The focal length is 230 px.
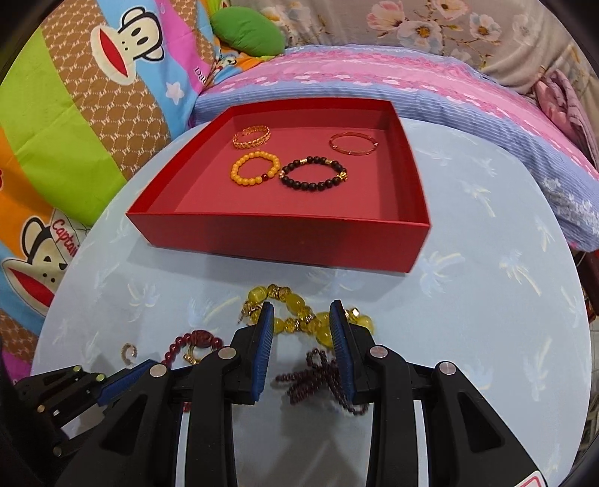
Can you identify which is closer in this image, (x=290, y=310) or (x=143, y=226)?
(x=290, y=310)

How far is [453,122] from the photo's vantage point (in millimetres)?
301

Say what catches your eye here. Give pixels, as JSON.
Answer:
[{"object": "yellow bracelet", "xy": [296, 313]}]

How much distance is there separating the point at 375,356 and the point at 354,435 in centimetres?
7.5

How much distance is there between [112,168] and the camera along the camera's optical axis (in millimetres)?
284

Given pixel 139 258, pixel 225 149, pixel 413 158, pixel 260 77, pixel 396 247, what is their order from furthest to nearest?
pixel 260 77
pixel 225 149
pixel 139 258
pixel 413 158
pixel 396 247

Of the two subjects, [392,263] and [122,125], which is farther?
[122,125]

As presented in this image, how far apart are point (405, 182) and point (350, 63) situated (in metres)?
0.597

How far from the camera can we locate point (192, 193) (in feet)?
0.806

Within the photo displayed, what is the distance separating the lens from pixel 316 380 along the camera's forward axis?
0.392 feet

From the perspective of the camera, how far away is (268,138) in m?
0.298

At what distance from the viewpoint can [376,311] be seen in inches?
5.63

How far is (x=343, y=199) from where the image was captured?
0.672ft

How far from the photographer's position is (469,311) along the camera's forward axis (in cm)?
12.9

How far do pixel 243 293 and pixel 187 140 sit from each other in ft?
1.171

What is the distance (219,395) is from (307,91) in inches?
18.23

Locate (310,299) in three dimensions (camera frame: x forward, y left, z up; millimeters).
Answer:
(155, -6, -32)

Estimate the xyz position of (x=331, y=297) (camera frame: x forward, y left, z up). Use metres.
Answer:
(0.154, -0.021, -0.031)
